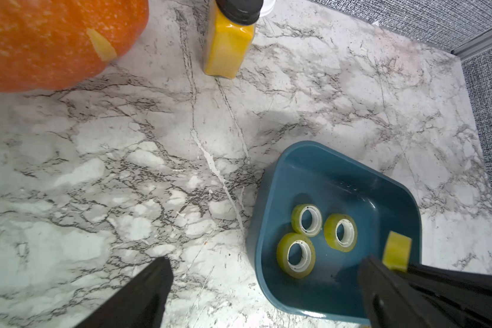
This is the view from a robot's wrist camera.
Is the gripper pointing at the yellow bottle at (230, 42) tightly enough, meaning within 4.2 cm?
No.

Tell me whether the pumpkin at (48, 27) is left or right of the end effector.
Hmm, left.

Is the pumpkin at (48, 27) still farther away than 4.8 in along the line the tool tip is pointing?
No.

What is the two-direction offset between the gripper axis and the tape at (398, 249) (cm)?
Aligning the claw with the tape at (398, 249) in gripper coordinates takes 11.9 cm right and 6.1 cm down.

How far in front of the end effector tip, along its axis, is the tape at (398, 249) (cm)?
About 5.8 cm, forward only.

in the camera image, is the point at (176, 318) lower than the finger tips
Yes.

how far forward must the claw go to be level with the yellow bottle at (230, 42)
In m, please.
0.161 m in the pointing direction.

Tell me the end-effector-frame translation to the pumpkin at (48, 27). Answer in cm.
It's 12.8 cm left, 9.7 cm up and 7.6 cm forward.

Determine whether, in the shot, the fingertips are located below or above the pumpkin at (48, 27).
In the shot, the fingertips are below the pumpkin at (48, 27).

